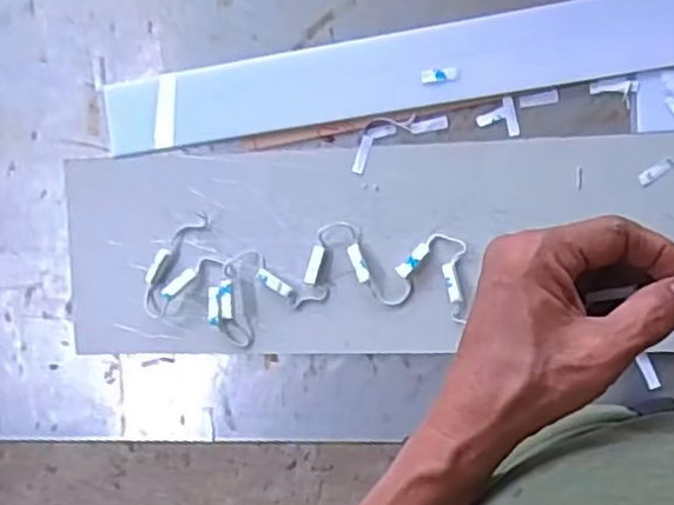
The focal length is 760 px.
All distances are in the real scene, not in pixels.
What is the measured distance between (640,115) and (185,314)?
337 millimetres

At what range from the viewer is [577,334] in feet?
0.982

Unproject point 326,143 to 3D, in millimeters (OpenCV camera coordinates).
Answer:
(-3, -73, 533)

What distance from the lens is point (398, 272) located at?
1.640 ft

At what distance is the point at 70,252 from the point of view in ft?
1.962

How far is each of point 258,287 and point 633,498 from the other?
328mm

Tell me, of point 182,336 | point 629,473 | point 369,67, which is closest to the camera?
point 629,473

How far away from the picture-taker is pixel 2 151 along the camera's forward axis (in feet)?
2.047

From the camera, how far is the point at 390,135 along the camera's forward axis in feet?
1.690

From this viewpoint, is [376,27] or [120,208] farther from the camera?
[120,208]

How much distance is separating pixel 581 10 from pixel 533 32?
0.033 m

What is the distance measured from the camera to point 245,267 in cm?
54.7

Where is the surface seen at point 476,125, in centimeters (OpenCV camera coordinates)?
(9.3, -8.3, 49.7)

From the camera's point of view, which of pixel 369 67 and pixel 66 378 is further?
pixel 66 378

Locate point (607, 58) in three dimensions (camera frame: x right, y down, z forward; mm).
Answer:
(170, -123, 461)

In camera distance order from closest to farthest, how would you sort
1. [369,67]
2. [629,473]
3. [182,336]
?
[629,473] < [369,67] < [182,336]

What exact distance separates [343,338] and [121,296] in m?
0.162

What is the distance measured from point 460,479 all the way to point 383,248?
8.74 inches

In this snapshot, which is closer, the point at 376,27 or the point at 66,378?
the point at 376,27

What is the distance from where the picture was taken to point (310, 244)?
0.530 m

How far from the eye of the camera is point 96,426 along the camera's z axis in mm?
597

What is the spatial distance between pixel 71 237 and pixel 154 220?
6.6 centimetres

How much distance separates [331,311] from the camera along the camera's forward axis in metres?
0.526
